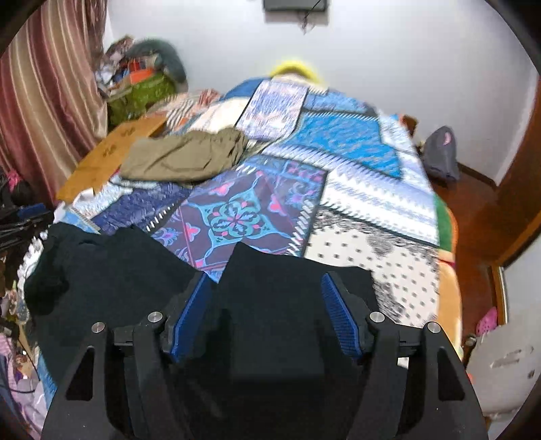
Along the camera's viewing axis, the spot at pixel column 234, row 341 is 15.4 cm out.
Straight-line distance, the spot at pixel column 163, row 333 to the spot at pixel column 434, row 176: 162.3 cm.
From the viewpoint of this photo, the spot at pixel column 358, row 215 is 30.7 cm away.
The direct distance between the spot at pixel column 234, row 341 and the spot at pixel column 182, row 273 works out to 8.7 cm.
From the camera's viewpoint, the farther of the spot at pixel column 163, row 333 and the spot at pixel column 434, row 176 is the spot at pixel column 434, row 176.
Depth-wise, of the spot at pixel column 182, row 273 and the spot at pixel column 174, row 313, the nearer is the spot at pixel column 174, row 313.
